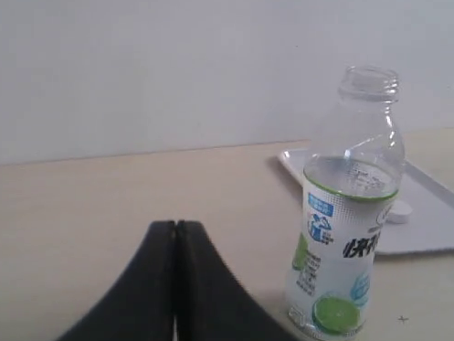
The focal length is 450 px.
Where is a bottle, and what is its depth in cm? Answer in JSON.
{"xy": [354, 162], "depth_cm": 32.9}
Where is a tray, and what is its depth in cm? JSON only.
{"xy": [438, 226], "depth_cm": 54.4}
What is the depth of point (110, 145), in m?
0.69
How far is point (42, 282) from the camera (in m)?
0.44
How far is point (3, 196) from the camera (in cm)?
58.6
